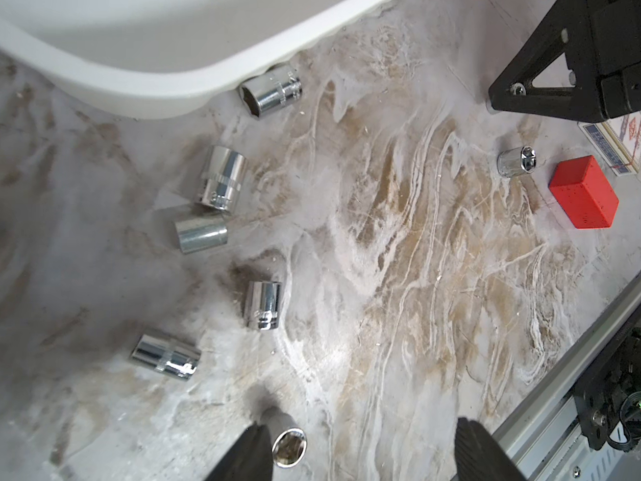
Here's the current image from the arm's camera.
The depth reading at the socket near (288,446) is 6in.
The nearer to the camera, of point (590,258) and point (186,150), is point (186,150).
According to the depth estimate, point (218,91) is 4in from the camera.
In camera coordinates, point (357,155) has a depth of 8in.
